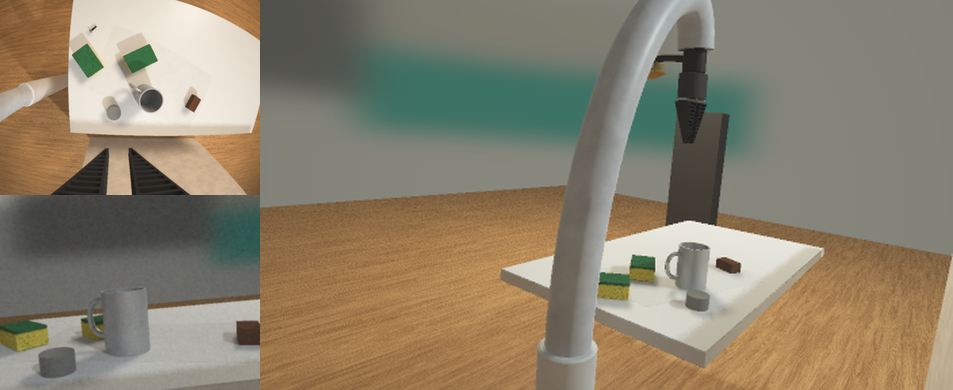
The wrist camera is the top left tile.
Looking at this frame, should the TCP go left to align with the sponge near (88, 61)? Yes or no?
yes
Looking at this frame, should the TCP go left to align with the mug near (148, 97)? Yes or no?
no
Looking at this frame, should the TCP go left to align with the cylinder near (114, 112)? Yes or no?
yes
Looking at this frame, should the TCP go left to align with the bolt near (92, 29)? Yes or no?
yes
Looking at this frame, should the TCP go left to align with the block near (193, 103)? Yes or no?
no
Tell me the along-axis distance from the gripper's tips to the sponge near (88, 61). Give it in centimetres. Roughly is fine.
29 cm
